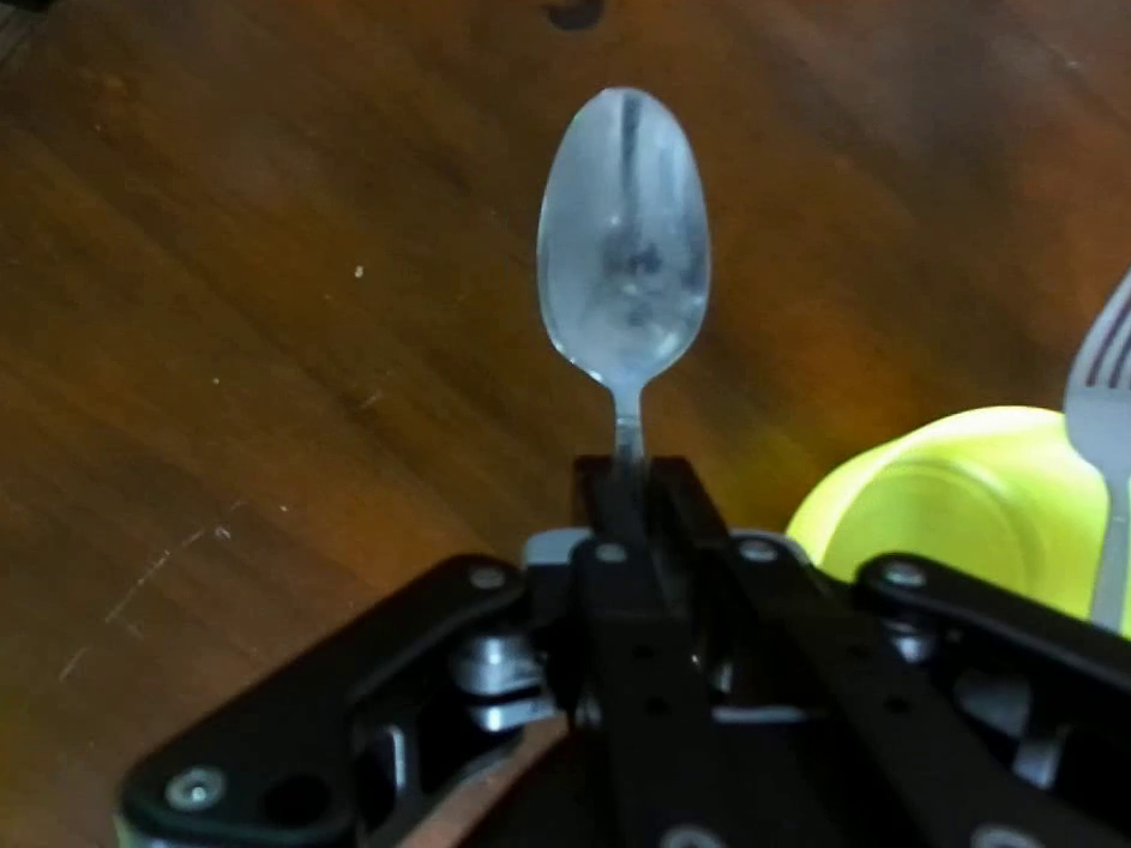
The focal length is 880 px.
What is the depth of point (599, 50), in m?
0.28
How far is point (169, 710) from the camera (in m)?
0.26
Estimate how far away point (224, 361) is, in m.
0.27
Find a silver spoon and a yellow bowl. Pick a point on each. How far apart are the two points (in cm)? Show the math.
Silver spoon: pixel (624, 235), depth ≈ 16.5 cm
Yellow bowl: pixel (998, 434), depth ≈ 25.4 cm
Difference across the image ≈ 12.9 cm
Depth difference = 25.4 − 16.5 = 8.9 cm
Straight-line distance = √(difference across the image² + depth difference²) = √(12.9² + 8.9²) = 15.7 cm
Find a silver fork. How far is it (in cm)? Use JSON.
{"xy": [1112, 428], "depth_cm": 24.4}
